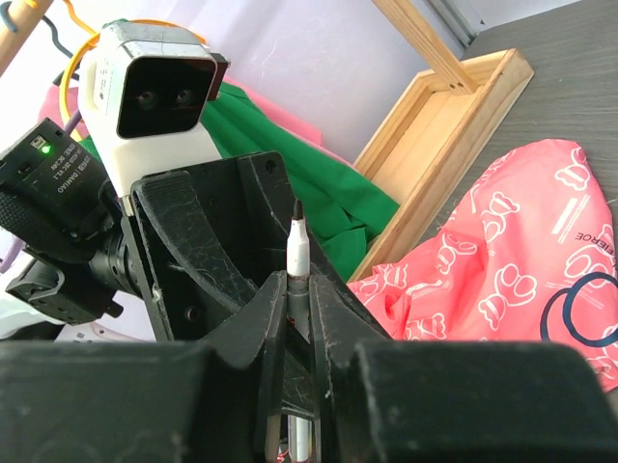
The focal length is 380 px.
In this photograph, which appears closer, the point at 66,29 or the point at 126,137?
the point at 126,137

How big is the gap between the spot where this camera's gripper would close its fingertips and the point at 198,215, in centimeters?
4.9

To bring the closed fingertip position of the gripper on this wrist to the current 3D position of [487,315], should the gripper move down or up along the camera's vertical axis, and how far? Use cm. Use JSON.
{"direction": "down", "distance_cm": 5.6}

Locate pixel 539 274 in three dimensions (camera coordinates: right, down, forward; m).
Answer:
(0.223, 0.037, 0.356)

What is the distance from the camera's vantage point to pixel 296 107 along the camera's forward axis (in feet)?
2.420

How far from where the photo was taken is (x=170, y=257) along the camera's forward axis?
161 mm

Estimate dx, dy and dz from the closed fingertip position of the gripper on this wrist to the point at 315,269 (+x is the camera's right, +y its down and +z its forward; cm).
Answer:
(0.7, -0.3, 2.0)

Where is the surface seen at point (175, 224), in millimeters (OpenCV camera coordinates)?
(-51, -5, 149)

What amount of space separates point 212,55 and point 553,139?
0.460 meters

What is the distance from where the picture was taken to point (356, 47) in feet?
2.455

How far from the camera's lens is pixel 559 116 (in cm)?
47.8

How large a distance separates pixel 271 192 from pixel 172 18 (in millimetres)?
604

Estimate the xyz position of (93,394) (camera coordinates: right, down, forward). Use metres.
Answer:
(-0.018, 0.013, 0.031)

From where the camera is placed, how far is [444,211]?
548 mm

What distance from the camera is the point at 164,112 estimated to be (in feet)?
0.560

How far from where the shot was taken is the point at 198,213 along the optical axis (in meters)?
0.156

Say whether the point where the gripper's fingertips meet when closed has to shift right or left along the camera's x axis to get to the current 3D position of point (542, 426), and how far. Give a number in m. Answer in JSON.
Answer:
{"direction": "right", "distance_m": 0.021}

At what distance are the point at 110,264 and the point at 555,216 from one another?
398mm

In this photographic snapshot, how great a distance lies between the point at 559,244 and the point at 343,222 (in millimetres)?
327

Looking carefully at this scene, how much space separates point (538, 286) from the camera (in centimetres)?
35.1

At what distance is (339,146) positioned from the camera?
786 mm

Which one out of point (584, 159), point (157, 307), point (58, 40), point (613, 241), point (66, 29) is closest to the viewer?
point (157, 307)

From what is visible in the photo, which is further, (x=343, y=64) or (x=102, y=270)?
(x=343, y=64)

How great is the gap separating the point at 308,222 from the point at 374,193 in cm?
11.7

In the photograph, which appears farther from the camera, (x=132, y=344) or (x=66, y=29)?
(x=66, y=29)

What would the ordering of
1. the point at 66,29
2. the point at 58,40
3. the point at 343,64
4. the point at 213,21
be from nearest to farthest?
the point at 58,40, the point at 66,29, the point at 213,21, the point at 343,64

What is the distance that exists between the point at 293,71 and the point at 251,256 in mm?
619
